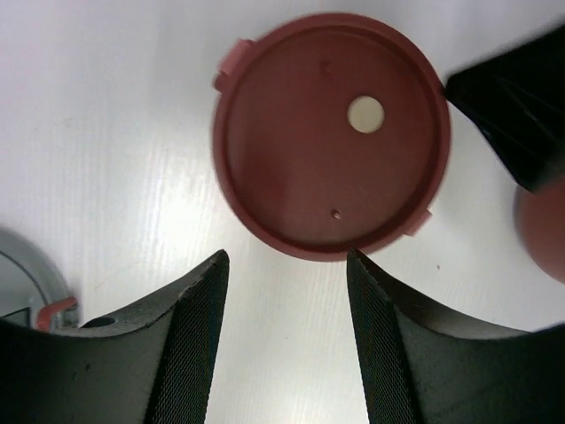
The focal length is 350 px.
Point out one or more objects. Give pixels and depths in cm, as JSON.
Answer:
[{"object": "lidded bowl", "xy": [332, 132], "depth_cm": 21.1}]

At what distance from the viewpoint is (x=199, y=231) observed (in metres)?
0.278

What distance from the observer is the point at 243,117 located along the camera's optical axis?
0.204 m

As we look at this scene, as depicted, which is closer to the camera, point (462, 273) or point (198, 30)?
point (198, 30)

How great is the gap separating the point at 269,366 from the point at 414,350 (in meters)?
0.270

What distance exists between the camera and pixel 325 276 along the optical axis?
29.6cm

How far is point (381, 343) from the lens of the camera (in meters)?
0.090

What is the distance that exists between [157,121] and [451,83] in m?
0.197

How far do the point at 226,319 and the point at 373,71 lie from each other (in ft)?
0.728

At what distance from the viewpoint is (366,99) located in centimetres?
20.7

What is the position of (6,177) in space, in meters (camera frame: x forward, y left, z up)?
(0.256, 0.203, 0.025)

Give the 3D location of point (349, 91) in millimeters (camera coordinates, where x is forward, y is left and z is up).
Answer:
(206, -40, 71)

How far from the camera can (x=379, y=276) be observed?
10.9 centimetres

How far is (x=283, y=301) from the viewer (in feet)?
0.974

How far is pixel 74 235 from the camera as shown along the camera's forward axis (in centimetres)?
27.0

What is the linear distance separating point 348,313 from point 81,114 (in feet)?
0.867

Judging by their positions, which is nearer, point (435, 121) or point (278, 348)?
point (435, 121)

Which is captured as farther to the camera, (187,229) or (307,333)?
(307,333)
